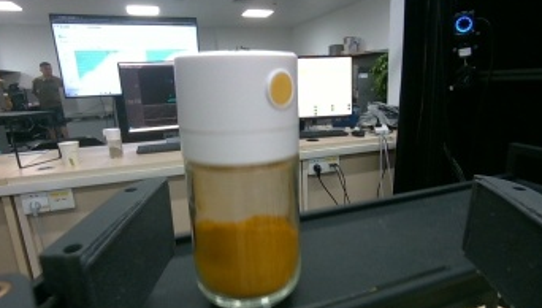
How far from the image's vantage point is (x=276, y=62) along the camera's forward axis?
0.482 ft

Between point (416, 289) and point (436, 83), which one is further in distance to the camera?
point (436, 83)

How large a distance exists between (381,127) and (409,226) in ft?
5.415

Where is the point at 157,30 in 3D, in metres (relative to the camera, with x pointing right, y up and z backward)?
(-1.181, 1.284, -3.727)

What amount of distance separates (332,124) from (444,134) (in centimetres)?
78.5

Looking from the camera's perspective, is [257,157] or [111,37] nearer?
[257,157]

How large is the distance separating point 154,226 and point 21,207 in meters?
1.502

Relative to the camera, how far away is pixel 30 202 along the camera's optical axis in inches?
51.19

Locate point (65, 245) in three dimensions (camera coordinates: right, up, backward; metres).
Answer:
(-0.038, -0.017, -0.066)

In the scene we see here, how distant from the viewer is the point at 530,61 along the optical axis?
100.6cm

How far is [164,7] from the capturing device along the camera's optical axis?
5319 millimetres

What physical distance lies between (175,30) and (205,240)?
13.009 feet

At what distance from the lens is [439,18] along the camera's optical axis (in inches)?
45.49

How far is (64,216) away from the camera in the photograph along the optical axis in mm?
1358

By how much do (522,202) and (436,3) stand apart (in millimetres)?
1296

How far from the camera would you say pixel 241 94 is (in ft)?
0.470

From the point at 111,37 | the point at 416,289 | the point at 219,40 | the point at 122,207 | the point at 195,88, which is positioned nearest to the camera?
the point at 122,207

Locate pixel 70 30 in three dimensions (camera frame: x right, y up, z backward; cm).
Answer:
(-198.5, 121.7, -357.2)

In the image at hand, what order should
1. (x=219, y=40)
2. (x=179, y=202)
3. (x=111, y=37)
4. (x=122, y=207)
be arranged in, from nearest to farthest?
1. (x=122, y=207)
2. (x=179, y=202)
3. (x=111, y=37)
4. (x=219, y=40)

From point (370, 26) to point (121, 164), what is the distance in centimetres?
456.4

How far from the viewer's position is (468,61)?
1.150 metres

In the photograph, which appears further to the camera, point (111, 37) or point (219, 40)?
point (219, 40)

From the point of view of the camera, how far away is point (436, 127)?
4.122 feet
